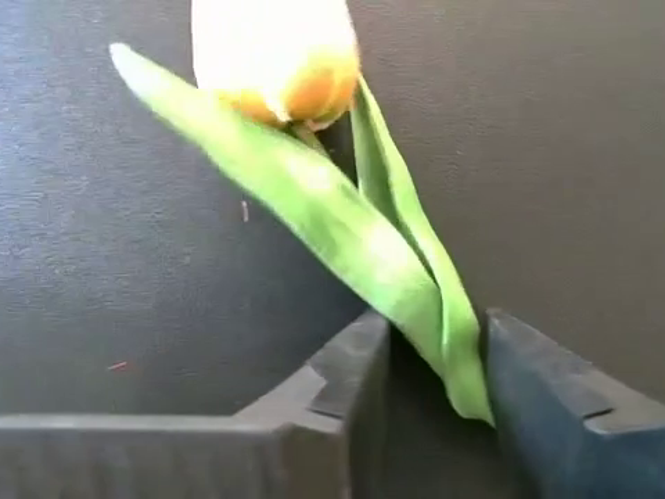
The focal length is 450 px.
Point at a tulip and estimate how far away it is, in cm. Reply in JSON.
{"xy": [275, 46], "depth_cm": 8.4}
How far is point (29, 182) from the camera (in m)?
0.109
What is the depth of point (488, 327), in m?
0.097
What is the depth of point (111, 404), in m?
0.103
